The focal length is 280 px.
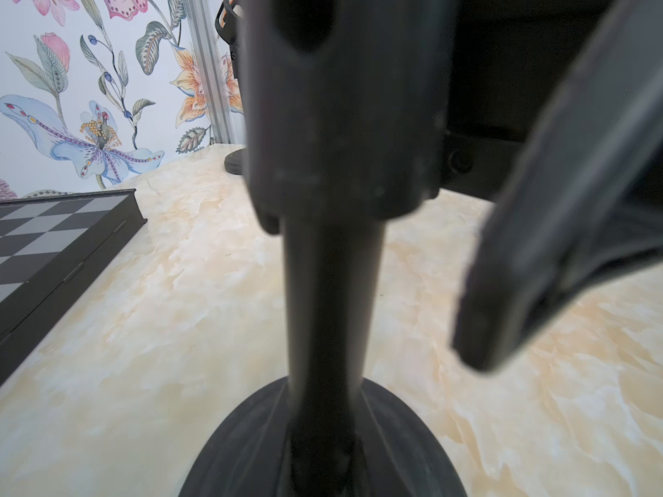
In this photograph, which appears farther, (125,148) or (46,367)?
(125,148)

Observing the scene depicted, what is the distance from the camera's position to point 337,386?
6.2cm

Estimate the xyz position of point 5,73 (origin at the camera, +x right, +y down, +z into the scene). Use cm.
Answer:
(-41.0, -20.6, 33.1)

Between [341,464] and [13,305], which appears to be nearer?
[341,464]

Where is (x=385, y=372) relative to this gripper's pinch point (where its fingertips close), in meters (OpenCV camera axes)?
(0.034, 0.019, 0.068)

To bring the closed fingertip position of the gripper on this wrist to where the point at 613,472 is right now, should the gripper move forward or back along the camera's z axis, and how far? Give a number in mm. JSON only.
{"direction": "forward", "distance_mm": 29}

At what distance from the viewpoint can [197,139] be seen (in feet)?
2.108

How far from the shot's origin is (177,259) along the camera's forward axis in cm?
26.5

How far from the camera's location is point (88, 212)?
0.872 feet

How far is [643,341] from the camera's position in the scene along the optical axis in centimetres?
17.7

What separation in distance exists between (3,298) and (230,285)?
135mm

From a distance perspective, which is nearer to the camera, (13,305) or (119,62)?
(13,305)

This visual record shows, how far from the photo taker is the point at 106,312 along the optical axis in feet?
0.688

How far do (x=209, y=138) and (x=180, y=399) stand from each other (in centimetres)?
66.0

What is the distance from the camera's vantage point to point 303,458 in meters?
0.064

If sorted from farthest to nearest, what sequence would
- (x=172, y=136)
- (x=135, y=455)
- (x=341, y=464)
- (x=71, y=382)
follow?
(x=172, y=136) > (x=71, y=382) > (x=135, y=455) > (x=341, y=464)

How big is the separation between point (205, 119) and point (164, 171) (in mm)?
240

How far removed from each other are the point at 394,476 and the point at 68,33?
61.7cm

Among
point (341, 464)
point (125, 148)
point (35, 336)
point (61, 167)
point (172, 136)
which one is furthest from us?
point (172, 136)

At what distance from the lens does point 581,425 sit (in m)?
0.140

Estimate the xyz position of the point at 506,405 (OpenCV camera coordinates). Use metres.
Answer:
(0.090, 0.076, 0.149)

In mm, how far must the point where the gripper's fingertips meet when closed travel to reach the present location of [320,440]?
31

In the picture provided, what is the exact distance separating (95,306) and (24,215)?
145 millimetres

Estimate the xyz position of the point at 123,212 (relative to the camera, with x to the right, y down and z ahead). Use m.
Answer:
(-0.220, -0.036, 0.287)

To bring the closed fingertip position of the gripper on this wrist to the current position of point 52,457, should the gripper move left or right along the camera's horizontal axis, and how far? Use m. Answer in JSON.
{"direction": "left", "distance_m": 0.132}

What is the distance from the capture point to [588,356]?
0.558ft
